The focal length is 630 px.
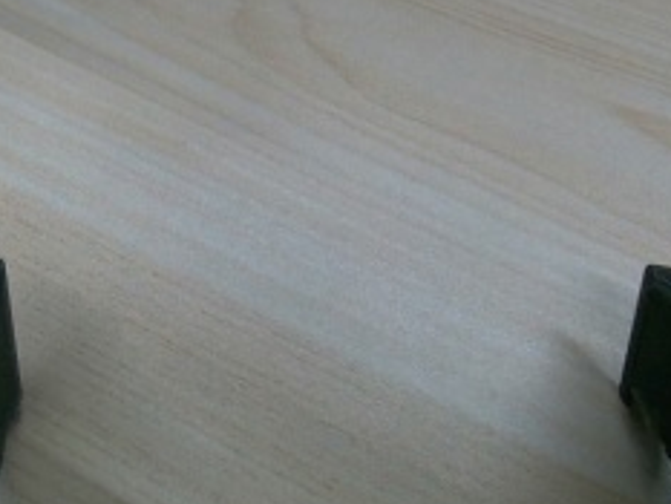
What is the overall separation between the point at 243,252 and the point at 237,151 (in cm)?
2.1

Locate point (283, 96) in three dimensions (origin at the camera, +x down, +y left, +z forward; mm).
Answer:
(-31, 10, 123)

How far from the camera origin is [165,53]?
0.411ft

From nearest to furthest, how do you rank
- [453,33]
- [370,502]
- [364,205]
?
[370,502], [364,205], [453,33]

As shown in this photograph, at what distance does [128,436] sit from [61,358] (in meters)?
0.017

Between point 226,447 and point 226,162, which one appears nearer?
point 226,447

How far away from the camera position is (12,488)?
0.086 meters

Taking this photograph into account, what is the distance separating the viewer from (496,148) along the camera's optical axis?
122mm

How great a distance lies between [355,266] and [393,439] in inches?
1.14

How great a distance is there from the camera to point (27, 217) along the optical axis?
10.5 centimetres

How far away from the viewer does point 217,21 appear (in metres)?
0.131

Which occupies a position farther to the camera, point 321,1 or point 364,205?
point 321,1

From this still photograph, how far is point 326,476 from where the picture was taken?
92mm

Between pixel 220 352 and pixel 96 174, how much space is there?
0.042 metres

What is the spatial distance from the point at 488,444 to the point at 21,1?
127mm

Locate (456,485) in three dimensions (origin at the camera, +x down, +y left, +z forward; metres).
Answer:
(0.034, -0.017, 0.094)

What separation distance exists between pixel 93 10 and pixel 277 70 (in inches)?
1.70

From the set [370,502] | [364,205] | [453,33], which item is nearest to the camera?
[370,502]

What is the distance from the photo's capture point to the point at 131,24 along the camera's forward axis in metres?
0.128

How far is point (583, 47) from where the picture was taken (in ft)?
0.448

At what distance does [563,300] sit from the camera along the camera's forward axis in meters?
0.109

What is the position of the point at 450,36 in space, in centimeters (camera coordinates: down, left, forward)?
(-4.6, -2.4, 13.5)

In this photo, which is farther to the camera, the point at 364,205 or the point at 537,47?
the point at 537,47
